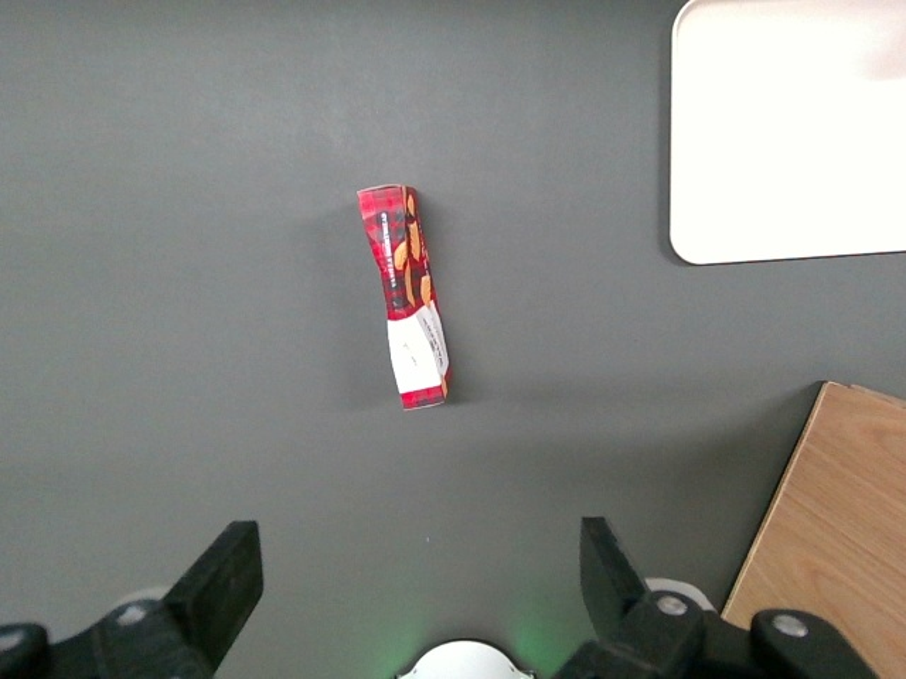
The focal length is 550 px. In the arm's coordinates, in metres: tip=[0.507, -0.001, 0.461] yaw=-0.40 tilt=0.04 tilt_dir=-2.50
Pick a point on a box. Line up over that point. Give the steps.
Box: at (408, 297)
Spot straight below the gripper: (450, 313)
Error right in the picture ≈ -0.038 m
Error up in the picture ≈ 0.027 m
Picture right, in the arm's axes = (cos(yaw), sin(yaw)) = (cos(-0.40), sin(-0.40)) = (0.921, -0.389)
Picture up, in the arm's axes = (-sin(yaw), cos(yaw)) = (0.389, 0.921)
Move = error right * picture right + error up * picture up = -0.038 * (0.921, -0.389) + 0.027 * (0.389, 0.921) = (-0.024, 0.040) m
Goal = tip + move = (0.507, -0.001) + (-0.024, 0.040) = (0.483, 0.039) m
Length of the move = sqrt((-0.024)^2 + 0.040^2) = 0.047 m
Lined up already (within 0.02 m)? 0.047 >= 0.02, so no
